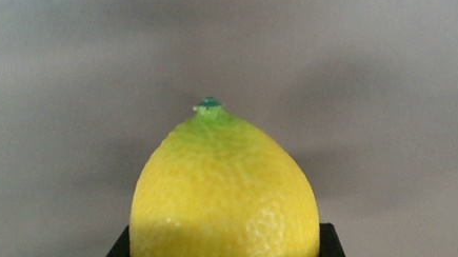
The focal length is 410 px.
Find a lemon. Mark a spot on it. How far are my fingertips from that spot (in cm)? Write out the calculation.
Where the fingertips would meet: at (230, 238), depth ≈ 16.4 cm
Lemon: at (223, 230), depth ≈ 11.2 cm
Forward = object depth - fingertip depth = 11.2 - 16.4 = -5.2 cm
Right of the fingertips ≈ 0.2 cm
Down from the fingertips ≈ -2.1 cm
Distance = √(forward² + right² + down²) = √((-5.2)² + 0.2² + (-2.1)²) = 5.6 cm
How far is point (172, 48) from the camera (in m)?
0.188
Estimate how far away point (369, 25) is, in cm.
17.9
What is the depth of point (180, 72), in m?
0.192
